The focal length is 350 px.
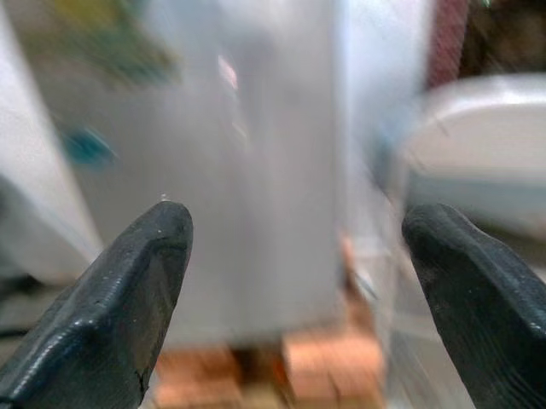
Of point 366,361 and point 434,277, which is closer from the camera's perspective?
point 434,277

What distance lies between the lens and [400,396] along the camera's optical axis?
84.5cm

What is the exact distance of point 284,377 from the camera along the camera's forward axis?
89.5cm

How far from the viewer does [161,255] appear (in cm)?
7.5

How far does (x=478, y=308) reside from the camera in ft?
0.23

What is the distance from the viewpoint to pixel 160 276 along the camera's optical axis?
0.248ft

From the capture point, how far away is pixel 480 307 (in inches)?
2.69

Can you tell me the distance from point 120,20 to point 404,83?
0.74m

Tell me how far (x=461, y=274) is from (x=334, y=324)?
783 mm

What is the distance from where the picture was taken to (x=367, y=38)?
0.88m

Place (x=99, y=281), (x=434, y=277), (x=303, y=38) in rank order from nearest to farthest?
1. (x=99, y=281)
2. (x=434, y=277)
3. (x=303, y=38)

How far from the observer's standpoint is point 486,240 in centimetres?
7.5

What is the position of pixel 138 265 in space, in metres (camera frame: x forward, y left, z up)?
(0.066, 0.026, -0.013)

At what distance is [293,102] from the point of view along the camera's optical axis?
1.758 ft

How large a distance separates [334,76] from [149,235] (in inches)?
19.83

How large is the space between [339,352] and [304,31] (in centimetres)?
64.2

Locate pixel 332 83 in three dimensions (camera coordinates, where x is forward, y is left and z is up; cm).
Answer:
(52.8, -9.0, 17.8)

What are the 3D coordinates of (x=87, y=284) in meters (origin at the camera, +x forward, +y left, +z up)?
(0.062, 0.033, -0.015)

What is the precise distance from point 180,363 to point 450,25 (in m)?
1.10

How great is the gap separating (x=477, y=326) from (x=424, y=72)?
38.30 inches

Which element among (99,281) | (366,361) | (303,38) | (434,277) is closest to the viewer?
(99,281)

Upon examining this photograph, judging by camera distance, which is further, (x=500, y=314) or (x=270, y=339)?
(x=270, y=339)
